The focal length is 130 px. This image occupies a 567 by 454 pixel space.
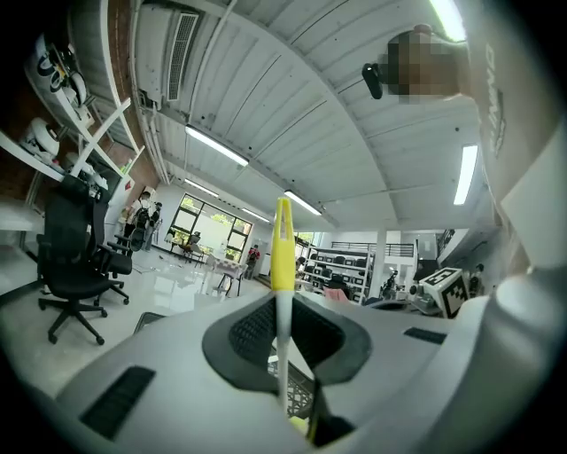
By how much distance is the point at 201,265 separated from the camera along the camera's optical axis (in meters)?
4.67

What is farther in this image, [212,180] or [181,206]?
[181,206]

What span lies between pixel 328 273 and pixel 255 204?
3.35 m

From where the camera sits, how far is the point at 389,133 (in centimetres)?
126.4

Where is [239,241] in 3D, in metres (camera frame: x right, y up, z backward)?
(-1.942, -0.716, -5.921)

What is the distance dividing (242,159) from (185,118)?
1110mm

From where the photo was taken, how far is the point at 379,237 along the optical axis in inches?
129.57

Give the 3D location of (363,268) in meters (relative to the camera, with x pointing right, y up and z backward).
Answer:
(2.009, -1.045, -2.927)

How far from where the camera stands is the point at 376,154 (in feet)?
5.42

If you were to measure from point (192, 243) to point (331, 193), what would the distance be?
5.23 m

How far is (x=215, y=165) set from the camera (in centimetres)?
314.5

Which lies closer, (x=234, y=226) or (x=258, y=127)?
(x=258, y=127)

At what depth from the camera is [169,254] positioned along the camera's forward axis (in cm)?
432.2

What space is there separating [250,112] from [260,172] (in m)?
1.24

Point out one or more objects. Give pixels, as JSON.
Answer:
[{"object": "brush", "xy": [281, 258]}]

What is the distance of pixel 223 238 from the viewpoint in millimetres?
5772

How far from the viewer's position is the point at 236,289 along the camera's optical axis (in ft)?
11.00
